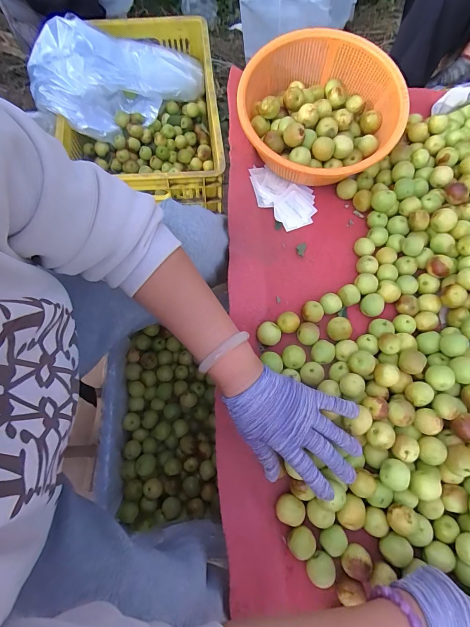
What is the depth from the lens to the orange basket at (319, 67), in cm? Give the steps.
Edge pixels: (236, 105), (409, 105)
Physical size parallel to the image plane ≈ 30.0 cm
Apparent size = 409 - 236 = 173 px
Focal length ≈ 330 px
Depth = focal length · physical size / apparent size = 330 · 30.0 / 173 = 57.2 cm
